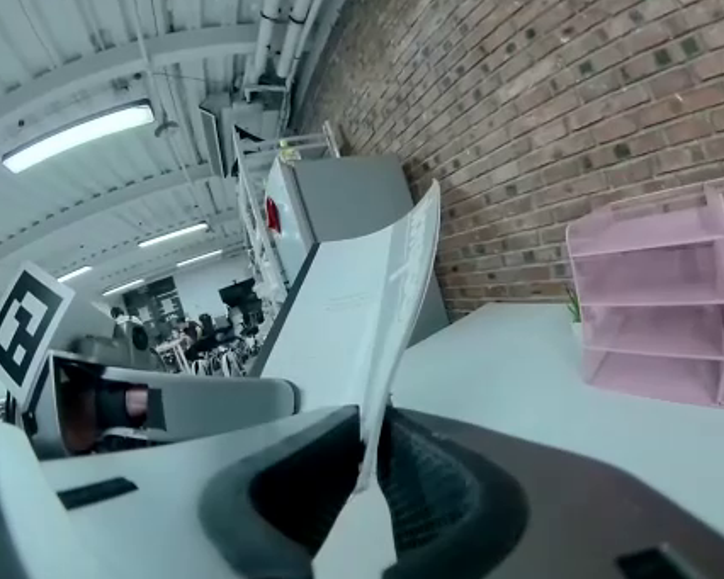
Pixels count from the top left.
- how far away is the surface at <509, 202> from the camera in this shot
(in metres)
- 0.762 m.
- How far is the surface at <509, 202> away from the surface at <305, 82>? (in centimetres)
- 191.1 cm.
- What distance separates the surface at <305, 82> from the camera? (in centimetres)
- 168.5 cm.
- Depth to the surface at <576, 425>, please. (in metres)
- 0.298 m.
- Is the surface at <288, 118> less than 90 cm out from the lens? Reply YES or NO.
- NO.
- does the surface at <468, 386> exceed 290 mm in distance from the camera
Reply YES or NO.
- YES.
